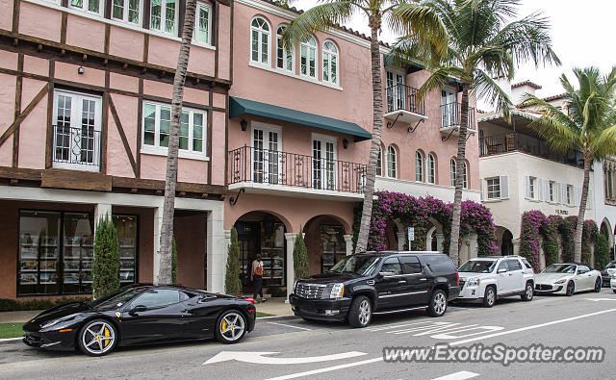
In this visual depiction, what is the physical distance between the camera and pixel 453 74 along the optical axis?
20.4 meters

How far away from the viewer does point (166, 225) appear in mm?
12641

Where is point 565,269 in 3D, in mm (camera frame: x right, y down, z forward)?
(11168, 3465, 22672)

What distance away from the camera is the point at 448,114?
84.3ft

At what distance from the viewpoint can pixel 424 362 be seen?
28.0 ft

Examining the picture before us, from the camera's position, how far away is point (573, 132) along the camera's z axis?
28.5 m

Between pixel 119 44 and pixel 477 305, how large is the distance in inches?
557

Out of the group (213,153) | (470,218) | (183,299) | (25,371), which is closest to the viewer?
(25,371)

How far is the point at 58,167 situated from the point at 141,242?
5.16m

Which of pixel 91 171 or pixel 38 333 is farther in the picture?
pixel 91 171

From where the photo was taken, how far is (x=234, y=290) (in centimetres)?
1620

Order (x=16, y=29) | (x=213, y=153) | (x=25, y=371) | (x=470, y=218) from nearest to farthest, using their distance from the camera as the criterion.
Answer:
(x=25, y=371)
(x=16, y=29)
(x=213, y=153)
(x=470, y=218)

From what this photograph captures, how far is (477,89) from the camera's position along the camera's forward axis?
21375mm

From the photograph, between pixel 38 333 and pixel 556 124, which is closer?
pixel 38 333

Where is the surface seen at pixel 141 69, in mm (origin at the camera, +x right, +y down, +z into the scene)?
(-4822, -3494, 15180)

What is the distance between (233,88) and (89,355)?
10545 millimetres

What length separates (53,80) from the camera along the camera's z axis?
538 inches

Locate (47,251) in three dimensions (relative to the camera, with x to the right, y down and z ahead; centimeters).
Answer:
(-808, 191, 1622)

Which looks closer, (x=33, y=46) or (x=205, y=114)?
(x=33, y=46)

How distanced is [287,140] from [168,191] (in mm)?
6909

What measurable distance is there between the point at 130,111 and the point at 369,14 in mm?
8161

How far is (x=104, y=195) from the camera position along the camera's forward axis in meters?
14.3

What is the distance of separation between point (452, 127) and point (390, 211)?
6.68 m
